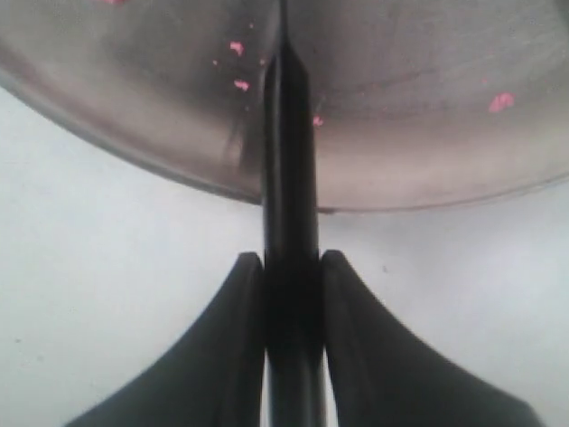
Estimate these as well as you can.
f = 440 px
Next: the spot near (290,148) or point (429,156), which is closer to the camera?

The spot near (290,148), I think.

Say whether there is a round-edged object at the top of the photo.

Yes, there is.

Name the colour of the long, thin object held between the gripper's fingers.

Black

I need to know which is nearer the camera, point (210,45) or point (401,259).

Point (210,45), by the look of it.

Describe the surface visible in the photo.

It is a plain, whitish surface with a few small specks on it.

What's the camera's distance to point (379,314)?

I'd estimate 8.5 cm.

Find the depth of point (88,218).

15.7 cm from the camera.

